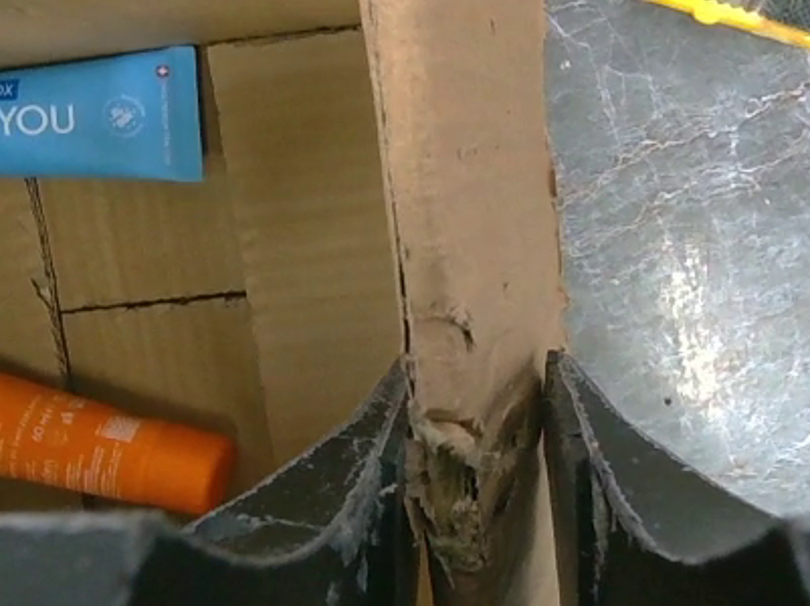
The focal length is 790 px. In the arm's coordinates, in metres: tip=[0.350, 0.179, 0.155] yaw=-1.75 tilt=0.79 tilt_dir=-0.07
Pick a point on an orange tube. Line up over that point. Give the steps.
Orange tube: pixel (37, 421)
Spot straight below the gripper: (485, 376)
Error right in the picture ≈ -0.167 m
Error up in the picture ≈ -0.042 m
Picture right, in the arm's axes = (cos(yaw), sin(yaw)) = (cos(-1.75), sin(-1.75)) = (-0.178, -0.984)
Picture up, in the arm's axes = (-sin(yaw), cos(yaw)) = (0.984, -0.178)
Move = error right × picture right + error up × picture up = -0.167 × (-0.178, -0.984) + (-0.042) × (0.984, -0.178) = (-0.012, 0.172) m
Goal = tip + move = (0.350, 0.179) + (-0.012, 0.172) = (0.338, 0.351) m
Distance to move = √((-0.012)² + 0.172²) = 0.172 m
Lined up before moving (within 0.02 m)? 0.172 ≥ 0.02, so no
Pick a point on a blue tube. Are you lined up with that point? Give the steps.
Blue tube: pixel (27, 114)
Spot straight below the gripper: (485, 376)
Error right in the picture ≈ -0.162 m
Error up in the picture ≈ 0.062 m
Picture right, in the arm's axes = (cos(yaw), sin(yaw)) = (cos(-1.75), sin(-1.75)) = (-0.178, -0.984)
Picture up, in the arm's axes = (-sin(yaw), cos(yaw)) = (0.984, -0.178)
Move = error right × picture right + error up × picture up = -0.162 × (-0.178, -0.984) + 0.062 × (0.984, -0.178) = (0.090, 0.148) m
Goal = tip + move = (0.350, 0.179) + (0.090, 0.148) = (0.440, 0.327) m
Distance to move = √(0.090² + 0.148²) = 0.173 m
Lined up (within 0.02 m)? 0.173 ≥ 0.02, so no
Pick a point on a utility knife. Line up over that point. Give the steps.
Utility knife: pixel (794, 3)
Spot straight below the gripper: (485, 376)
Error right in the picture ≈ 0.088 m
Error up in the picture ≈ 0.097 m
Picture right, in the arm's axes = (cos(yaw), sin(yaw)) = (cos(-1.75), sin(-1.75)) = (-0.178, -0.984)
Picture up, in the arm's axes = (-sin(yaw), cos(yaw)) = (0.984, -0.178)
Move = error right × picture right + error up × picture up = 0.088 × (-0.178, -0.984) + 0.097 × (0.984, -0.178) = (0.080, -0.104) m
Goal = tip + move = (0.350, 0.179) + (0.080, -0.104) = (0.430, 0.075) m
Distance to move = √(0.080² + (-0.104)²) = 0.131 m
Lined up before moving (within 0.02 m)? 0.131 ≥ 0.02, so no
